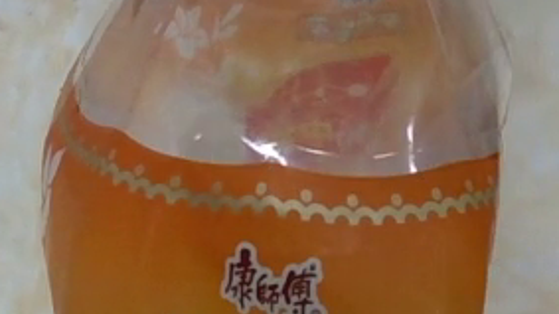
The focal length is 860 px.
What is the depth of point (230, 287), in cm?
8.0
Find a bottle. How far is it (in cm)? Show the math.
Location: (279, 123)
Edge pixels: (44, 183), (496, 183)
Apparent size = 496 − 44 = 452 px
Real size ≈ 4.7 cm
Depth = focal length × real size ÷ apparent size = 860 × 4.7 ÷ 452 = 8.9 cm
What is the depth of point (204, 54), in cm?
8.6
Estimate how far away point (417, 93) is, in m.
0.085
